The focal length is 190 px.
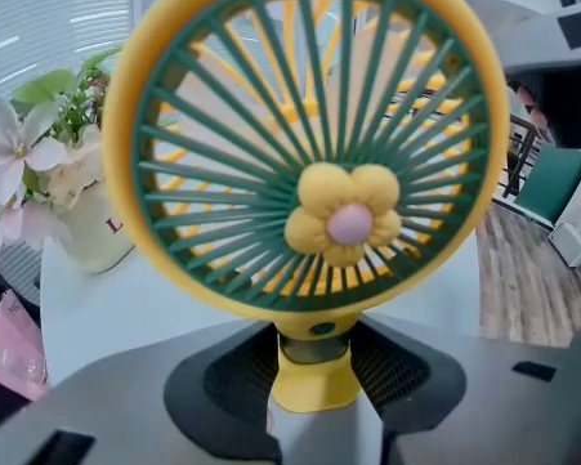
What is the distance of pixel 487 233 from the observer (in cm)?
117.3

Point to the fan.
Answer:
(308, 129)

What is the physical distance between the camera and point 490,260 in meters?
0.971

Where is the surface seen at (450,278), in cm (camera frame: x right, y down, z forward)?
(14.1, 4.4, 13.8)

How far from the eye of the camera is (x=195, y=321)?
130 mm

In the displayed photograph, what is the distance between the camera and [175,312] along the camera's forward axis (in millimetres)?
135

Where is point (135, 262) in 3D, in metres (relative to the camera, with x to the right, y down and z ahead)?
(-0.156, 0.031, 0.172)

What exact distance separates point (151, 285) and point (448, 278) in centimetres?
26.3

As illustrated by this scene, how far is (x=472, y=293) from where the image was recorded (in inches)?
4.88

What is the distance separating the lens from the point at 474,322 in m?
0.106

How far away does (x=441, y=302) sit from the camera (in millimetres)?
125

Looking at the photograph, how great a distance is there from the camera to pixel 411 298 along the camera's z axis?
131 millimetres
